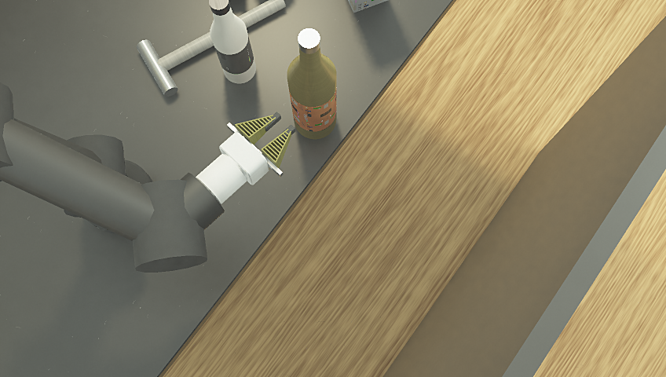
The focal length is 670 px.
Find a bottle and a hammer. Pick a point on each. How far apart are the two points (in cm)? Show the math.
Bottle: at (232, 43), depth ≈ 107.6 cm
Hammer: at (195, 47), depth ≈ 120.9 cm
Gap across the image ≈ 9.0 cm
Depth gap = 120.9 − 107.6 = 13.3 cm
Total distance = √(gap across the image² + depth gap²) = √(9.0² + 13.3²) = 16.1 cm
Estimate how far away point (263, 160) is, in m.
0.909
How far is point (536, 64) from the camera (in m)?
2.029
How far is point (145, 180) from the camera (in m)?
1.131
